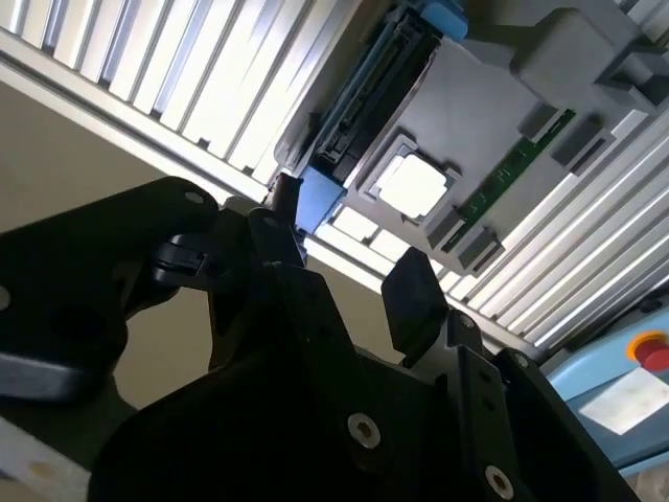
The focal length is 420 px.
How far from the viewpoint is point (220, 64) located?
0.298 metres

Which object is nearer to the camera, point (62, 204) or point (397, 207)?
point (397, 207)

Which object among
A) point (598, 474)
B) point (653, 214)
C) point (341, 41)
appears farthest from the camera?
point (653, 214)

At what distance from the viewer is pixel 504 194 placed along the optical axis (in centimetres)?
30.8

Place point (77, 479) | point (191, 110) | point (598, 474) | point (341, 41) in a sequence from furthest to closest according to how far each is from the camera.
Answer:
1. point (191, 110)
2. point (341, 41)
3. point (598, 474)
4. point (77, 479)

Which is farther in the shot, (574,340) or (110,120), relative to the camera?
(574,340)

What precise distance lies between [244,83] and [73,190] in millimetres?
181

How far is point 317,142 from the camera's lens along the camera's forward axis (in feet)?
0.591

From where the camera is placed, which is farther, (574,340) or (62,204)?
(574,340)

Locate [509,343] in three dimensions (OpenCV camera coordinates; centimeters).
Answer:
(18.4, 9.8, 43.0)

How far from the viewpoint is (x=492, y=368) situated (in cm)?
9.7

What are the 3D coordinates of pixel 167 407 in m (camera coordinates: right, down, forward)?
(-0.026, 0.025, 0.064)

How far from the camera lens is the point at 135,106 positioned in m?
0.316

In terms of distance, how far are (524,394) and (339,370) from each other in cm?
5.9

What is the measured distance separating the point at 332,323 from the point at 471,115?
0.267 metres

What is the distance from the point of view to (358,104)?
162mm

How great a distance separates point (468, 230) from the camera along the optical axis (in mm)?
322

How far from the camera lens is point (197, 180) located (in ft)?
1.130

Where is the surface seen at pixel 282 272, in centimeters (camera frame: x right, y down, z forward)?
(-1.1, 0.5, 9.2)

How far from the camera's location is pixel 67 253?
72mm

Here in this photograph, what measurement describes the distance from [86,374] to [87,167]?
342 millimetres

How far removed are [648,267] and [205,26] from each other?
42.4 cm

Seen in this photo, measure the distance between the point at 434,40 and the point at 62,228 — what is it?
13.4 cm
